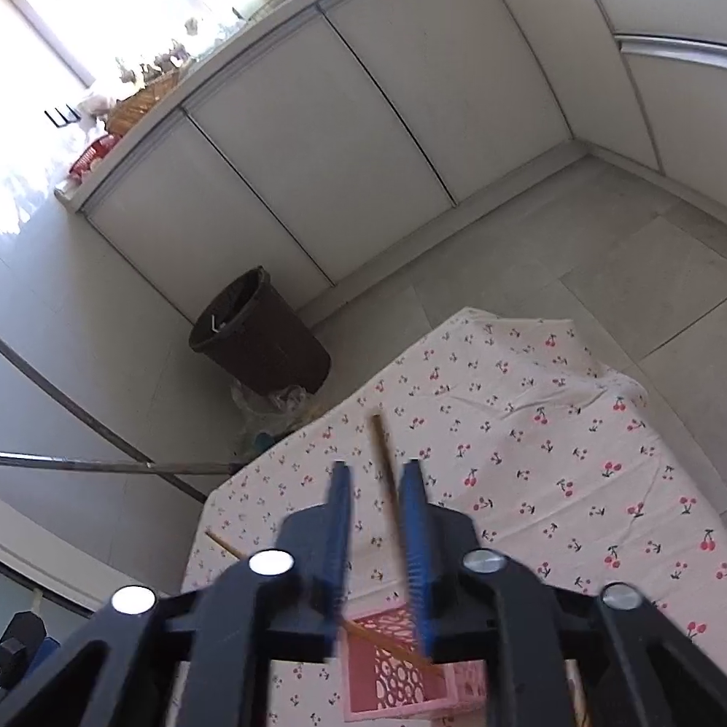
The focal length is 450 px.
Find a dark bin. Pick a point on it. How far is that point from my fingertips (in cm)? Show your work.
Where the fingertips would meet: pixel (379, 490), depth ≈ 12.9 cm
Dark bin: pixel (246, 330), depth ≈ 96.1 cm
Ahead = object depth - fingertip depth = 96.1 - 12.9 = 83.2 cm
Right of the fingertips ≈ -28.4 cm
Down from the fingertips ≈ -11.6 cm
Distance = √(ahead² + right² + down²) = √(83.2² + (-28.4)² + (-11.6)²) = 88.7 cm
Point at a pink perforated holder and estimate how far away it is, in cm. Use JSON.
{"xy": [381, 686], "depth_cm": 23.9}
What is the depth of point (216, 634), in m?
0.06
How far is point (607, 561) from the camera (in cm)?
28.1
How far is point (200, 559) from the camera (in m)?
0.55
